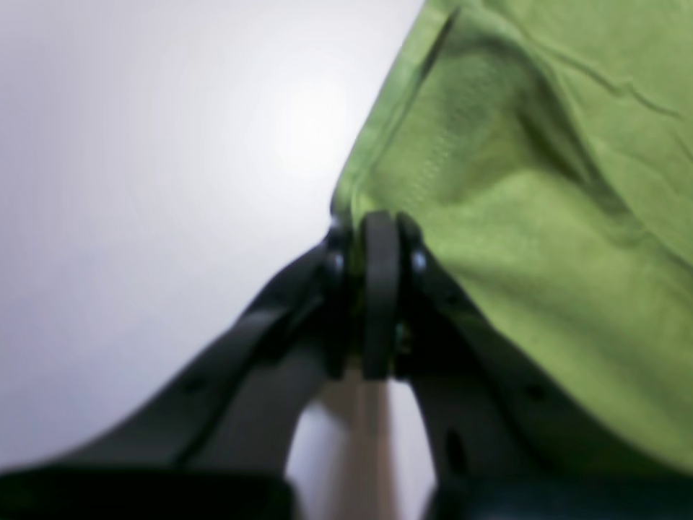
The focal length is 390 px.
Which is further off, point (186, 134) or point (669, 107)?
point (669, 107)
How far is point (110, 168) located from point (219, 100)?
approximately 43 mm
i need the depth for point (266, 178)
approximately 142 mm
depth of point (247, 260)
approximately 138 mm
Compute the depth of point (190, 169) in camera coordinates.
approximately 138 mm
For the log: distance between point (186, 134) and point (190, 169)?
approximately 12 mm
Point (669, 107) to point (266, 178), how far?
approximately 185 mm
